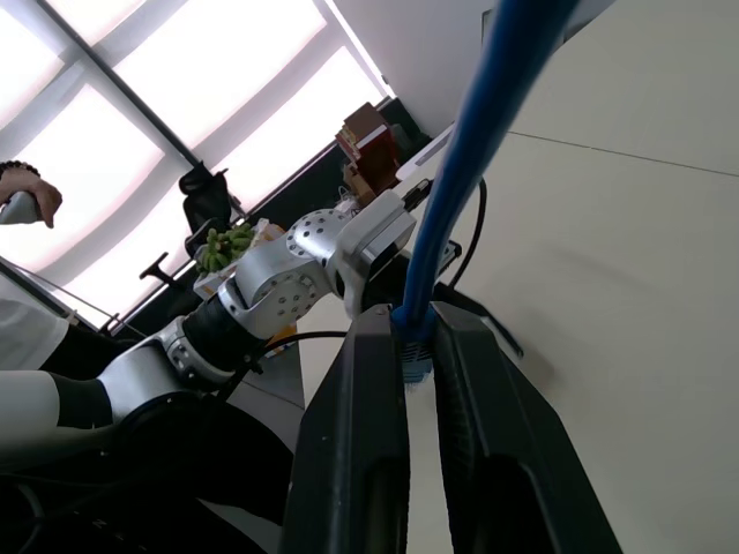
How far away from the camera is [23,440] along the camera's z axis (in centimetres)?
28.5

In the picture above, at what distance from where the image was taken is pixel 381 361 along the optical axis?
7.0 cm

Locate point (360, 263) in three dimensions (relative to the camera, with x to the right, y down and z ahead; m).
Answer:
(-0.002, -0.009, 0.278)

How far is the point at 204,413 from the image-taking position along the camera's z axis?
361 millimetres

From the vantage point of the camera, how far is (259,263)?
0.321 metres

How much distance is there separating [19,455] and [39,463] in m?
0.029

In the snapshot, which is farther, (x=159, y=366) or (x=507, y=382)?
(x=159, y=366)

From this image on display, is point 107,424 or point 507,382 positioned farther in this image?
point 107,424

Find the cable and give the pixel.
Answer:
(485, 127)

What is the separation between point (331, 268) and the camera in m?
0.313

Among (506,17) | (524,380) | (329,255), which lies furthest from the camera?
(329,255)

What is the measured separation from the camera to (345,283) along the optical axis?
0.306m

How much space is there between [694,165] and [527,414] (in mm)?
402

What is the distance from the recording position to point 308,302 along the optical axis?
1.120 feet

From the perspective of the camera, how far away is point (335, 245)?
0.297 metres

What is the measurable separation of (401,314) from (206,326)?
0.930ft

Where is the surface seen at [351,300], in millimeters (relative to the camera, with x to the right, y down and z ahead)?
(-8, 15, 311)
